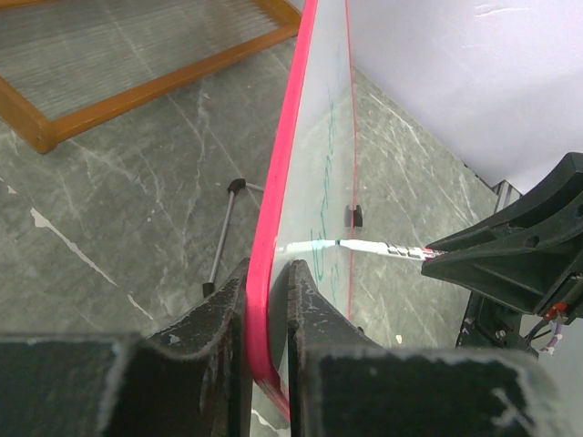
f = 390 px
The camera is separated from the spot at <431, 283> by 526 millimeters.
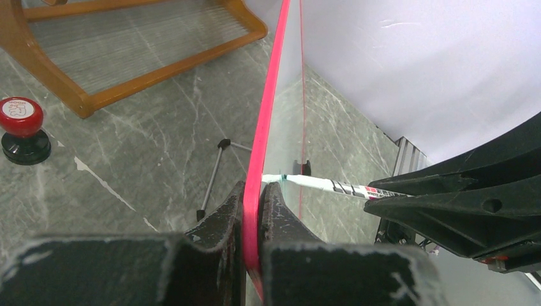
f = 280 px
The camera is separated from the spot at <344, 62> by 773 millimeters.
